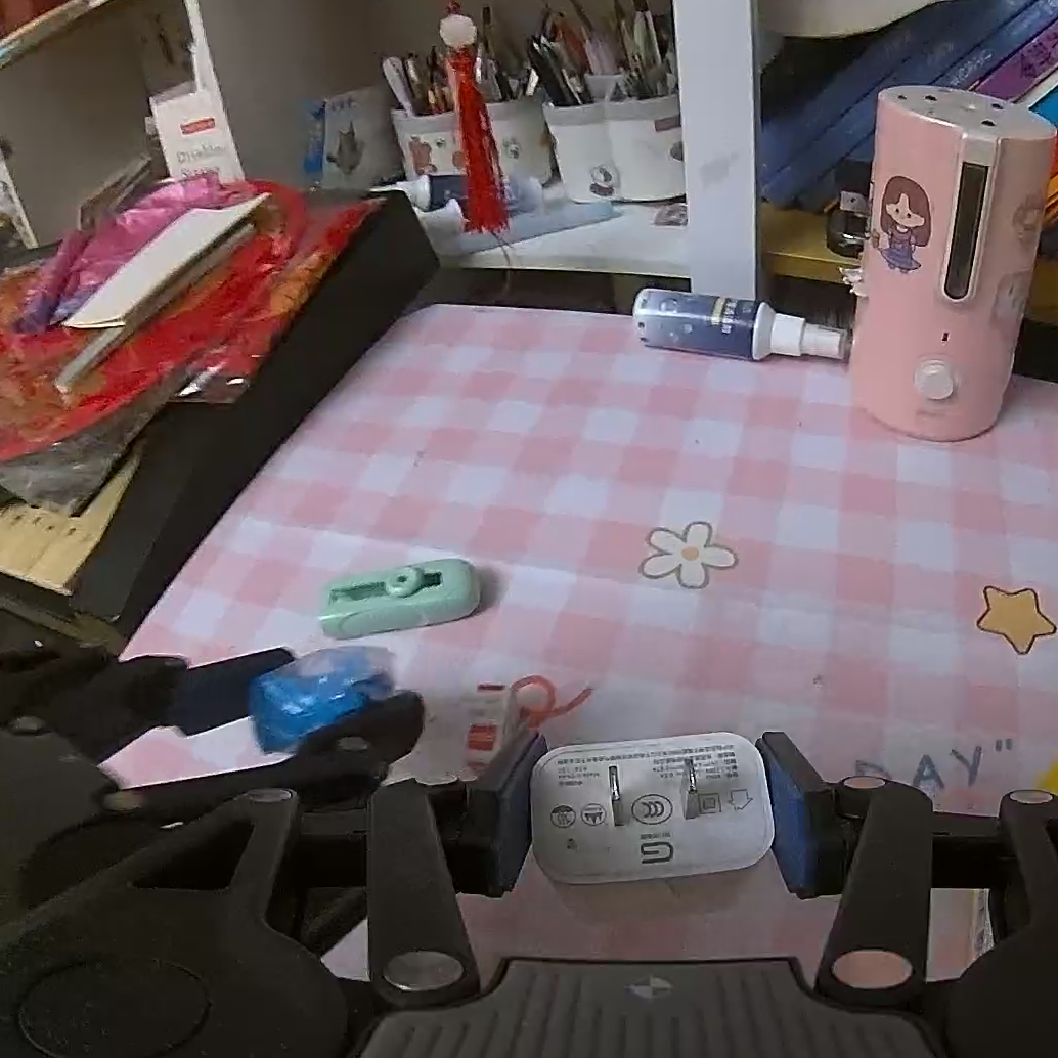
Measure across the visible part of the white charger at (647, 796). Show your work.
Real span ≈ 2.3 cm
Edges: (643, 740), (655, 879)
Span in the image = √((655 - 643)² + (879 - 740)²) = 140 px
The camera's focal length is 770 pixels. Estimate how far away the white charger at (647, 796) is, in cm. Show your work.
Depth = focal length · real span / span in the image = 770 · 2.3 / 140 = 12.6 cm
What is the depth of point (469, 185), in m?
0.414
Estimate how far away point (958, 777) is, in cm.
24.9
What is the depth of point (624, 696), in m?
0.282
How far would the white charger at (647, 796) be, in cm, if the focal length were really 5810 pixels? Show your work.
Depth = focal length · real span / span in the image = 5810 · 2.3 / 140 = 95.4 cm
